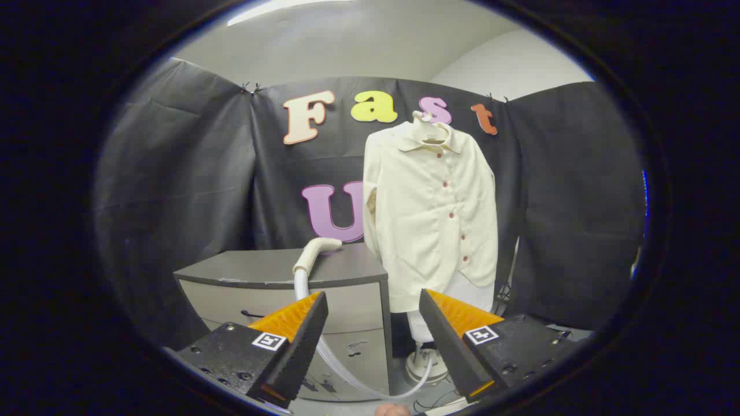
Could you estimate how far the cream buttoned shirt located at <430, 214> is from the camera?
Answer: Estimated at 0.488m.
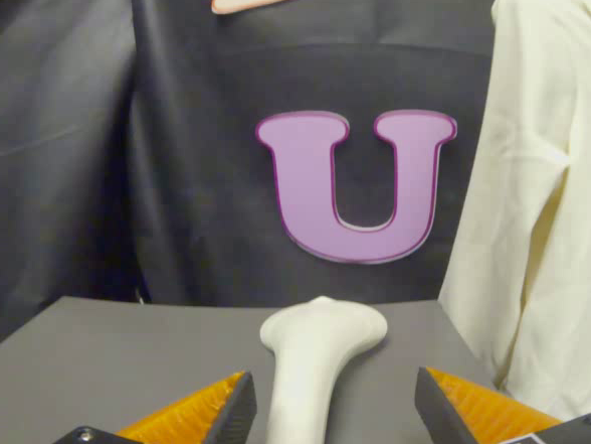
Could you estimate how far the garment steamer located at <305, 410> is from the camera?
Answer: Estimated at 0.157m.
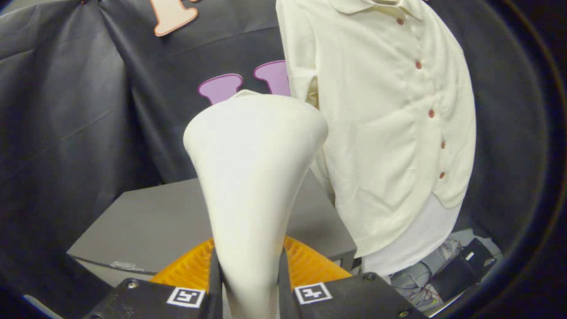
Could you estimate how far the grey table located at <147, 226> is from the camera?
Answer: Estimated at 0.289m.
